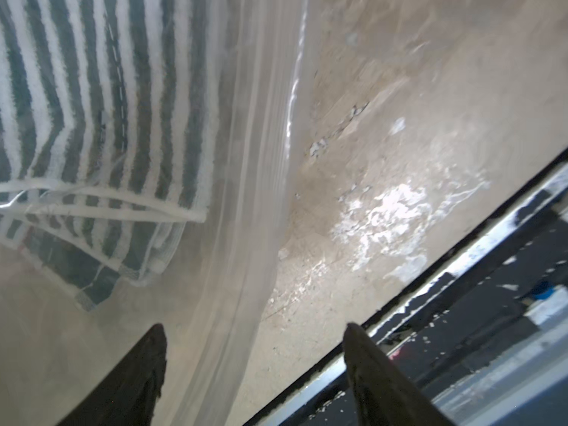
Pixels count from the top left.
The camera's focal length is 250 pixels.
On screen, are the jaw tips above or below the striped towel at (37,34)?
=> below
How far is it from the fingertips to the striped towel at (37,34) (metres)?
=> 0.181 metres
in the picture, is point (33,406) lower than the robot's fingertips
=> yes
